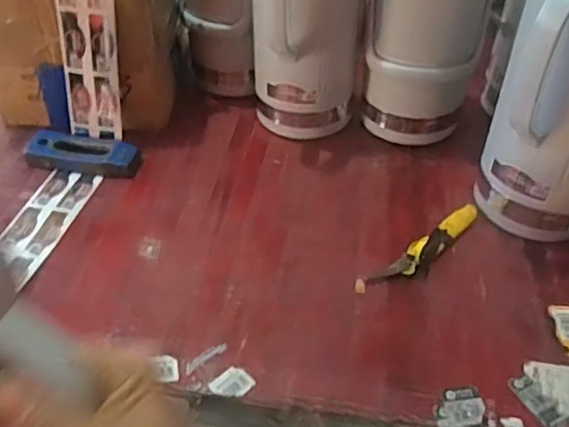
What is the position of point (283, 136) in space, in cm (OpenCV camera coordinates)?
(-0.1, -10.3, 79.8)

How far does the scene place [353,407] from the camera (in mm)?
507

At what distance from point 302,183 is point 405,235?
14.4cm

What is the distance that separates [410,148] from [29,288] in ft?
1.609

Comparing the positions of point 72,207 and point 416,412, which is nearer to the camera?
point 416,412

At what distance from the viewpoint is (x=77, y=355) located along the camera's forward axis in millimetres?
278

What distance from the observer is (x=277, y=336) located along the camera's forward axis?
22.03 inches

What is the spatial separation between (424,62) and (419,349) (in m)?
0.357

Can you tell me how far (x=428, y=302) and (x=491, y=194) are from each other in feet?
0.562

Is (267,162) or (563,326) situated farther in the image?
(267,162)

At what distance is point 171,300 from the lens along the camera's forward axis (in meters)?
0.590

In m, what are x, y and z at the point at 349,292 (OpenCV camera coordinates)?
(0.065, 0.080, 0.600)

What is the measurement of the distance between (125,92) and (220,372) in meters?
0.381

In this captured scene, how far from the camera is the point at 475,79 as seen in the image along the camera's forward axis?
0.845 meters

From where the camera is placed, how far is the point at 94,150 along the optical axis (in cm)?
74.4

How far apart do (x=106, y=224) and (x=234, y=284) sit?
0.174 metres

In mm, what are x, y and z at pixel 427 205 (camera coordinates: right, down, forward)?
(168, -10, 701)

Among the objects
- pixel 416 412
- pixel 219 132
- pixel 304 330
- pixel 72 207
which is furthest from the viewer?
pixel 219 132

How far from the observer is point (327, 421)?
0.514 meters

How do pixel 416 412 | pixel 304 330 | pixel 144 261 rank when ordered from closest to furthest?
pixel 416 412 → pixel 304 330 → pixel 144 261

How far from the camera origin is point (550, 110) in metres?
0.554

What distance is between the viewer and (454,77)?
0.734 meters

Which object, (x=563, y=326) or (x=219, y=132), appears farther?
(x=219, y=132)
